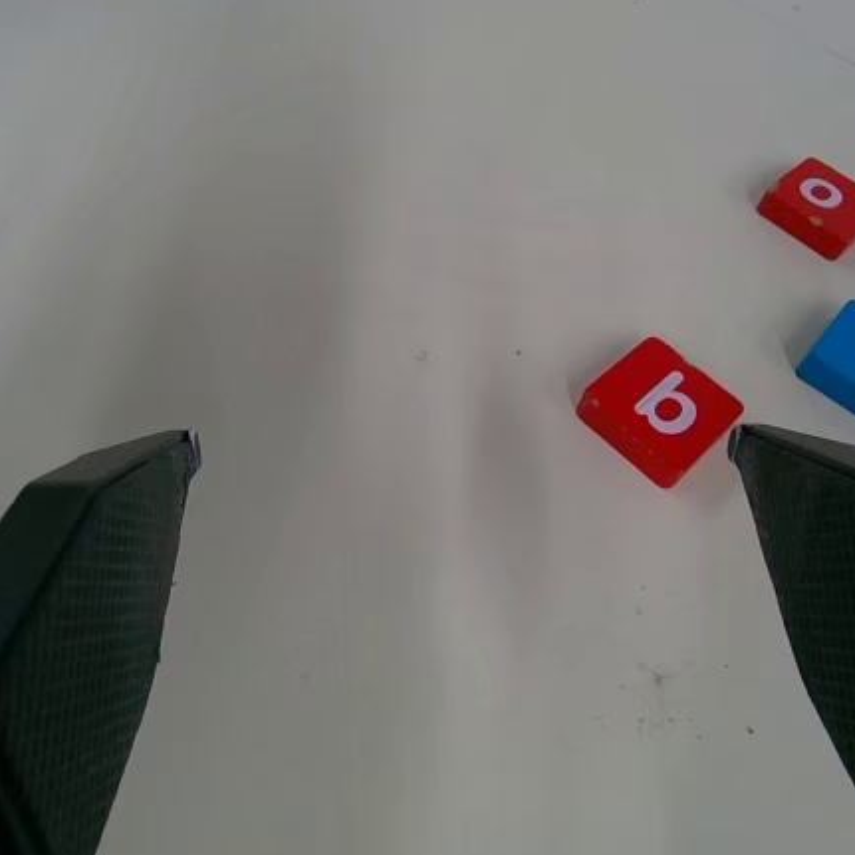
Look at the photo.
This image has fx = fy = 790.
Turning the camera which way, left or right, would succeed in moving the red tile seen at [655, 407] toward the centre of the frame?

Right

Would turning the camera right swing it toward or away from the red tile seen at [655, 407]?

Toward

